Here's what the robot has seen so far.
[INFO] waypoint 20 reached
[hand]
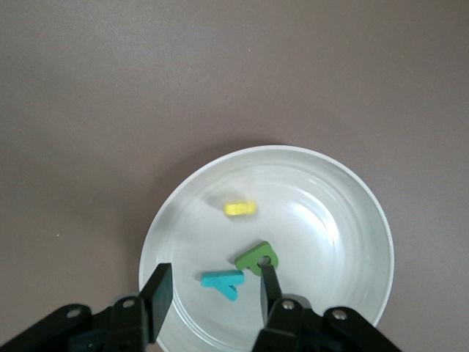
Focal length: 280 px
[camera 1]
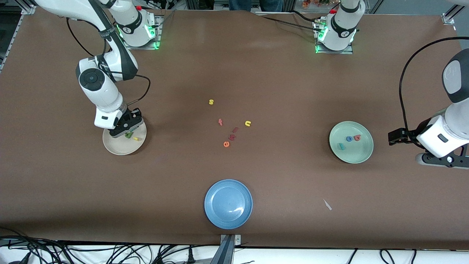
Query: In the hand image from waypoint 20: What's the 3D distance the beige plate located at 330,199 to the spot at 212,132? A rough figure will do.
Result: 0.11 m
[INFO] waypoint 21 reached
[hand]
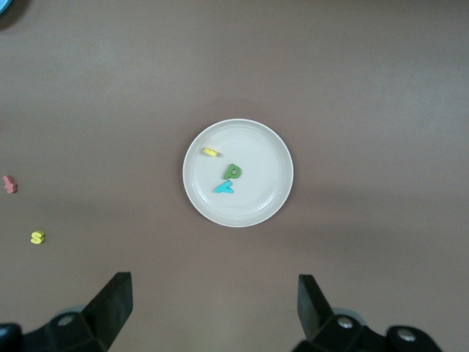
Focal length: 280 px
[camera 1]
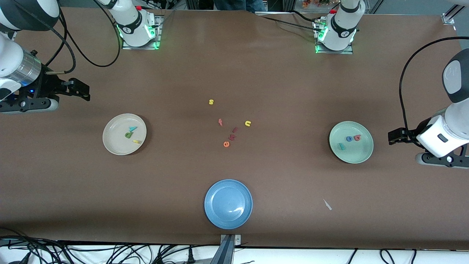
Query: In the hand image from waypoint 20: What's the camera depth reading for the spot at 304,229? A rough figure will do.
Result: 0.23 m
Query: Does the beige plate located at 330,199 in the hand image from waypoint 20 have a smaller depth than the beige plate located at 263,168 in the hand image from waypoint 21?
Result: Yes
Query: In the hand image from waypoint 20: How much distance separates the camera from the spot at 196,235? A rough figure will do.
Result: 0.22 m
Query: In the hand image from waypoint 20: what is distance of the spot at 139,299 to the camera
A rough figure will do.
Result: 0.12 m
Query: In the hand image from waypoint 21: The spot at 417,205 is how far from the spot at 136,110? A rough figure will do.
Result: 0.56 m
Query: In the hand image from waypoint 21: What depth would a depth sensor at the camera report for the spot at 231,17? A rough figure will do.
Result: 0.48 m
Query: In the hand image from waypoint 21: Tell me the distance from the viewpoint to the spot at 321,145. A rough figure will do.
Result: 0.52 m
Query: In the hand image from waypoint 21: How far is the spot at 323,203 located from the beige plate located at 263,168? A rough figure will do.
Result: 0.14 m
